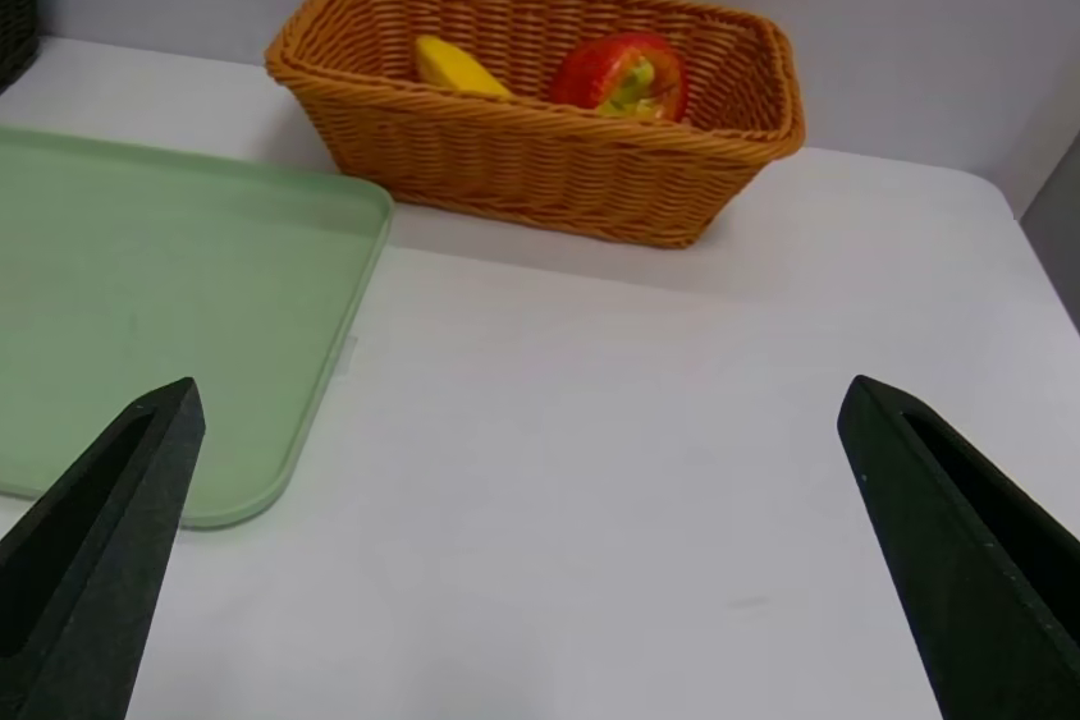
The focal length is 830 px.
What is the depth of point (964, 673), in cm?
8.7
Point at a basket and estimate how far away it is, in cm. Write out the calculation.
Pixel: (557, 168)
Opposite edges: (267, 65), (803, 142)
Span in the image = √((803 − 267)² + (142 − 65)²) = 542 px
Actual span ≈ 28.1 cm
Distance from the camera = focal length × actual span ÷ span in the image = 830 × 28.1 ÷ 542 = 43.0 cm
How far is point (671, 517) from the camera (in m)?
0.36
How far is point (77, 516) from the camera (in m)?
0.09
